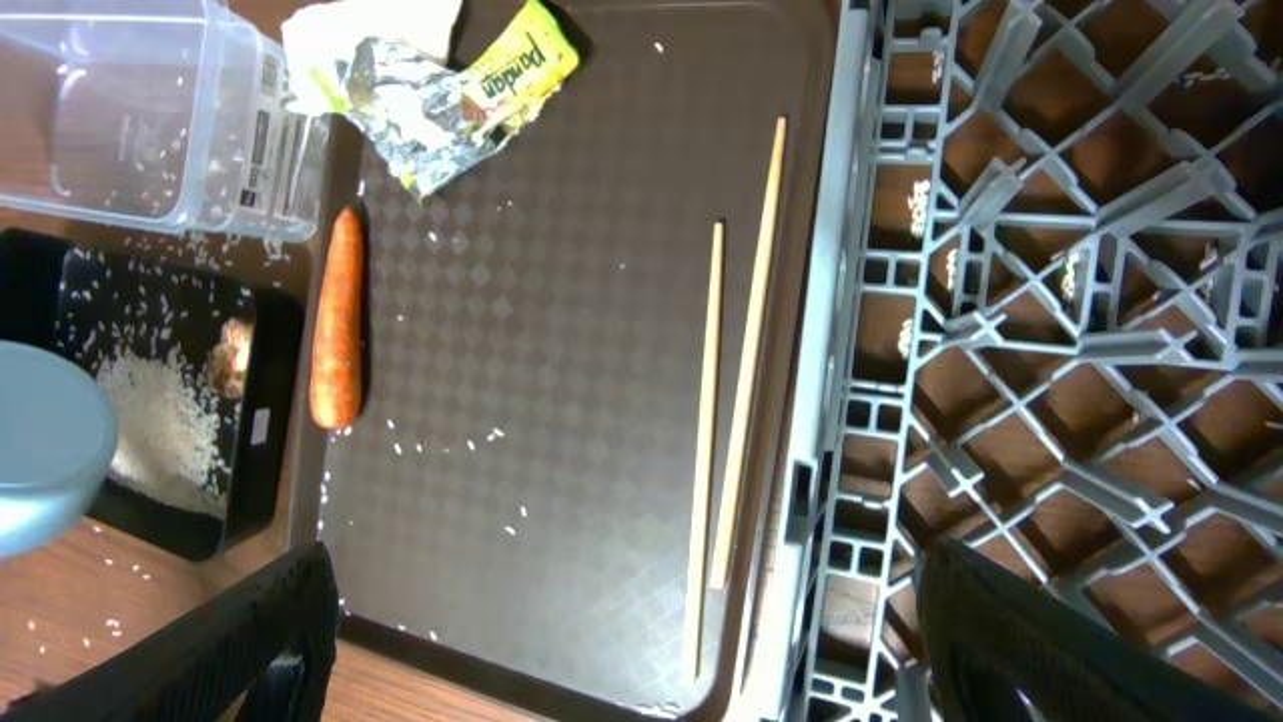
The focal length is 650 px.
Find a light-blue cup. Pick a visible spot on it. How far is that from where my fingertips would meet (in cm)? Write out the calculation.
Where the fingertips would meet: pixel (633, 596), depth: about 9.5 cm
Light-blue cup: pixel (55, 408), depth: about 35.8 cm
Ahead = object depth - fingertip depth = 35.8 - 9.5 = 26.3 cm
Right of the fingertips: about -32.3 cm
Down from the fingertips: about -0.7 cm
Straight-line distance = sqrt(ahead^2 + right^2 + down^2) = sqrt(26.3^2 + (-32.3)^2 + (-0.7)^2) = 41.7 cm
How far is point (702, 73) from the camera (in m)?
0.340
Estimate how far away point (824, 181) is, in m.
0.227
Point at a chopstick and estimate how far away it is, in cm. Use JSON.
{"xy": [746, 382], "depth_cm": 32.9}
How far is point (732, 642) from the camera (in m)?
0.333
